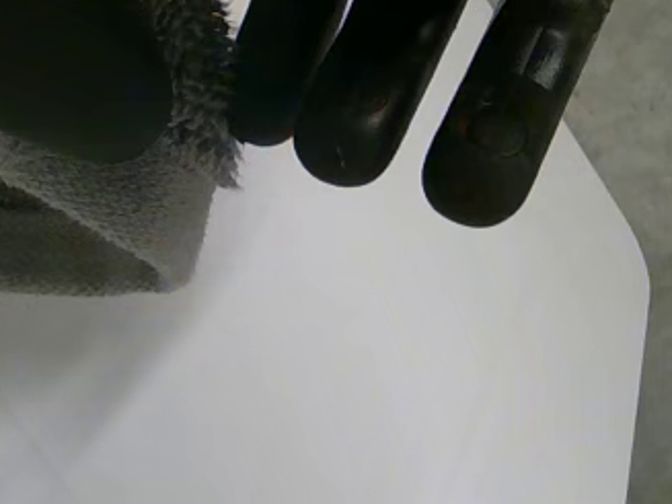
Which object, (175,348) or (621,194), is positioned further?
(621,194)

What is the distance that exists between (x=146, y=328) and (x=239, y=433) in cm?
4.8

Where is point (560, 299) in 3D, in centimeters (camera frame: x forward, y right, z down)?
(51.5, 13.4, 2.8)

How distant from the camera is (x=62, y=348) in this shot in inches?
8.83

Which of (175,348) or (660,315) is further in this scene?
(660,315)

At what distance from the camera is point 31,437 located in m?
0.209

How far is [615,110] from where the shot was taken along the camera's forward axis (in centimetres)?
66.2

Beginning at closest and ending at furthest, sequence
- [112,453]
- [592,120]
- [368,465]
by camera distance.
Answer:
[112,453]
[368,465]
[592,120]

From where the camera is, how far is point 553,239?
54.4 centimetres

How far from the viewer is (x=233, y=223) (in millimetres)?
298

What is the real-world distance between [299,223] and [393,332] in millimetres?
66

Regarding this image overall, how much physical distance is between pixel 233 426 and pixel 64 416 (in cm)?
6.4

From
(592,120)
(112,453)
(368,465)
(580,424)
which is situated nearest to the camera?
(112,453)

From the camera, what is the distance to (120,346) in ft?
0.789

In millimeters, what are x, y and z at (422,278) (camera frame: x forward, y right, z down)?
(391, 39, 12)

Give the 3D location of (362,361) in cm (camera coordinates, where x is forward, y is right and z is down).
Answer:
(33.3, 1.0, 4.3)

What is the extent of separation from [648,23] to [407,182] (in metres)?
0.316

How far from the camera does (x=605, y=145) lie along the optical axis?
0.679 metres

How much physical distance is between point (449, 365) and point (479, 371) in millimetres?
27

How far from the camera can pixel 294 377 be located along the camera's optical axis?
29.8 cm

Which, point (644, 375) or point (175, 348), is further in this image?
point (644, 375)

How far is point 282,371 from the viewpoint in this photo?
293mm
